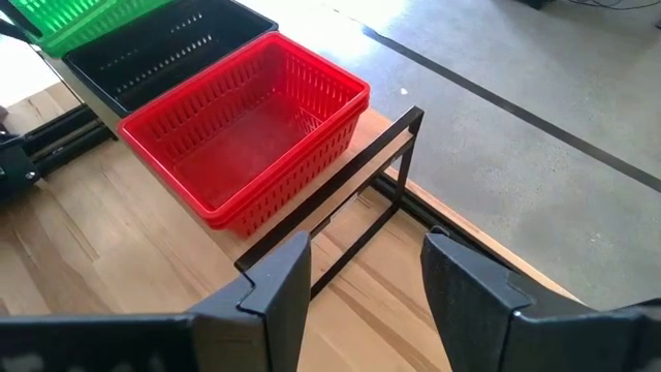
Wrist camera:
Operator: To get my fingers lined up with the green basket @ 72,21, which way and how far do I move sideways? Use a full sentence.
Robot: Seen from the wrist camera, the green basket @ 72,21 is offset from the fingertips by 25.5 cm to the left.
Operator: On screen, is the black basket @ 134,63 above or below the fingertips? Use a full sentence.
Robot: In the photo, the black basket @ 134,63 is above the fingertips.
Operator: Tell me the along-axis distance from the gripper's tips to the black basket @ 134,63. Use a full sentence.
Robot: The remaining forward travel before the fingers are even with the black basket @ 134,63 is 25.9 cm.
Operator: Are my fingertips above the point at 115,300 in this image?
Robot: Yes.
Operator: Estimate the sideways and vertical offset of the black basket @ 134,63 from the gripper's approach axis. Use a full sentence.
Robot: The sideways and vertical offset from the gripper's axis to the black basket @ 134,63 is 21.4 cm to the left and 5.4 cm up.
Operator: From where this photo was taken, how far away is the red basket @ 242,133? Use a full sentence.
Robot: Measured from the camera, the red basket @ 242,133 is 30.8 cm away.
